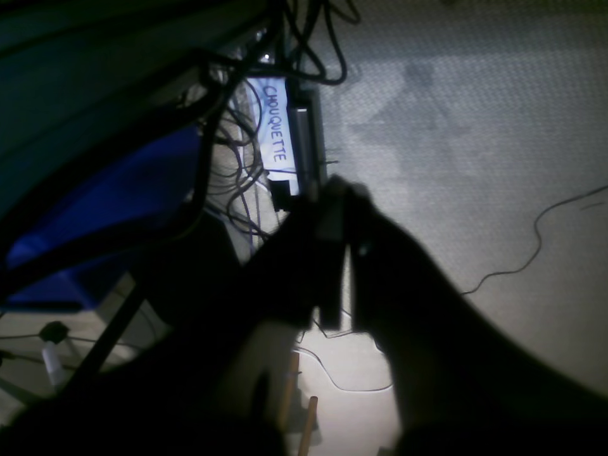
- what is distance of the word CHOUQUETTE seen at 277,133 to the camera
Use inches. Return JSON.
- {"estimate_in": 24.9}
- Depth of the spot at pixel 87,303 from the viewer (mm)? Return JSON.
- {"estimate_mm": 148}
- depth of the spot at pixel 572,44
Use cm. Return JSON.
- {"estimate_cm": 50.9}
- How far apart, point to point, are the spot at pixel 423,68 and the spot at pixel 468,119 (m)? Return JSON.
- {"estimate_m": 0.124}
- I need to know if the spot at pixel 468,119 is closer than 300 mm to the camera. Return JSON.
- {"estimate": false}
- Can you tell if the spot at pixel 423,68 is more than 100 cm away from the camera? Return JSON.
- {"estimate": false}
